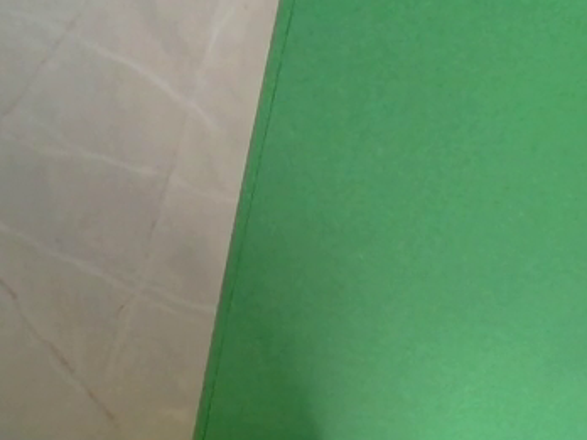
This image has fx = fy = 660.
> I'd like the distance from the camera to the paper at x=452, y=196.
It's 8.4 cm away.
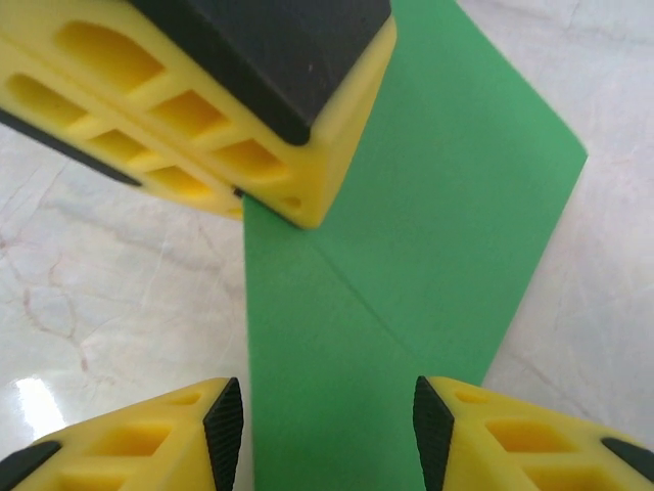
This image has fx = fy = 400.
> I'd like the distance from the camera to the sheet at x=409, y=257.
It's 12.0 cm away.
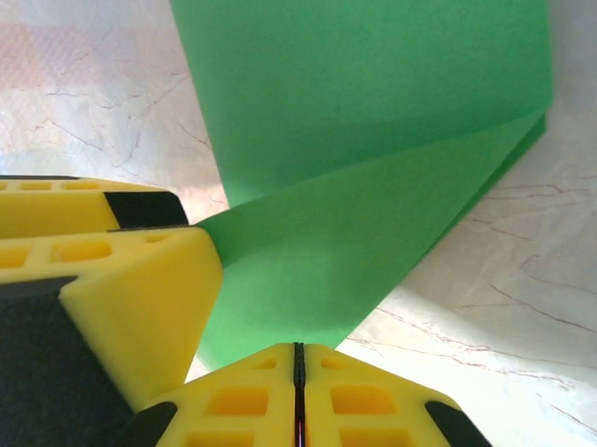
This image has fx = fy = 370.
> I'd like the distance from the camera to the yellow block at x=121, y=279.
It's 5.9 cm away.
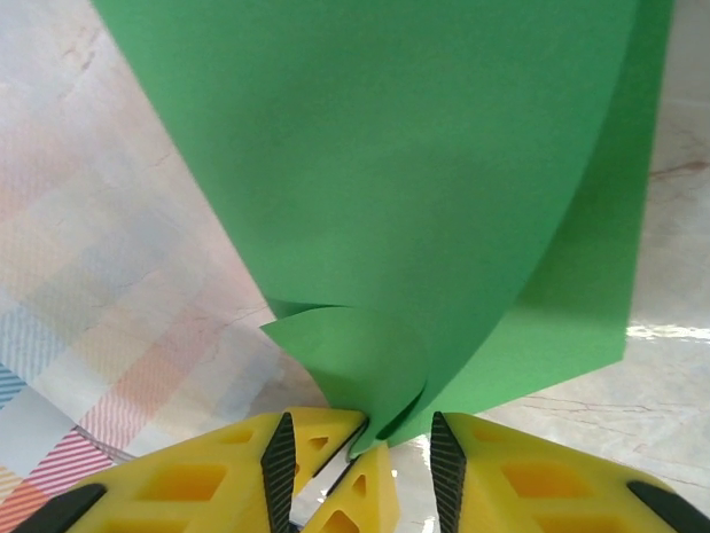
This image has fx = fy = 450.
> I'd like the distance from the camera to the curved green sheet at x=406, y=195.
It's 9.2 cm away.
